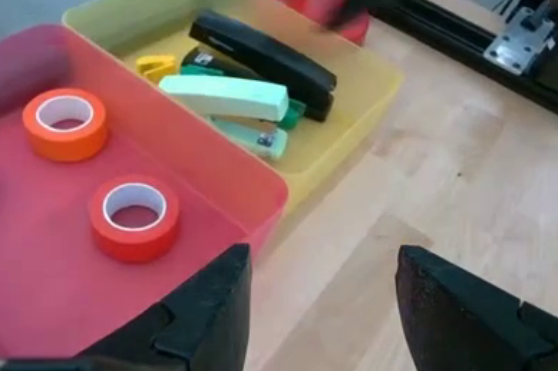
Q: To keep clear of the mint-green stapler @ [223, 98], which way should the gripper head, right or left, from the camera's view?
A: right
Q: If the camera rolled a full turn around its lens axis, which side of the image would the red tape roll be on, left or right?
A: left
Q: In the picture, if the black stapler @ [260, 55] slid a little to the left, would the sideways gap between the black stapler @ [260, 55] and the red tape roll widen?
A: no
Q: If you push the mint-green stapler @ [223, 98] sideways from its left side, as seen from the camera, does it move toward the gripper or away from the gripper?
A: toward the gripper
